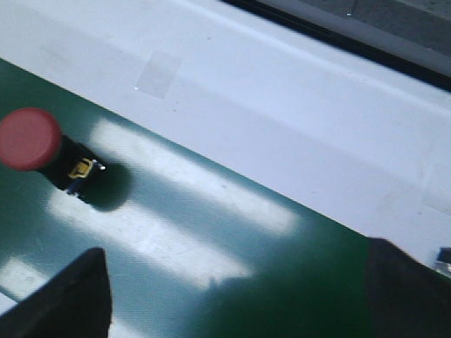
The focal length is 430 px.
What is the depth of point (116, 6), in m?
0.441
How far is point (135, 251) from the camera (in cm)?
30.0
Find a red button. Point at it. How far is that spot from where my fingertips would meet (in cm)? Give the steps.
Where the fingertips would meet: pixel (244, 277), depth ≈ 11.7 cm
Red button: pixel (27, 138), depth ≈ 21.6 cm
Forward = object depth - fingertip depth = 21.6 - 11.7 = 9.9 cm
Right of the fingertips ≈ -10.5 cm
Down from the fingertips ≈ -4.2 cm
Straight-line distance = √(forward² + right² + down²) = √(9.9² + (-10.5)² + (-4.2)²) = 15.0 cm
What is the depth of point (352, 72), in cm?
40.9
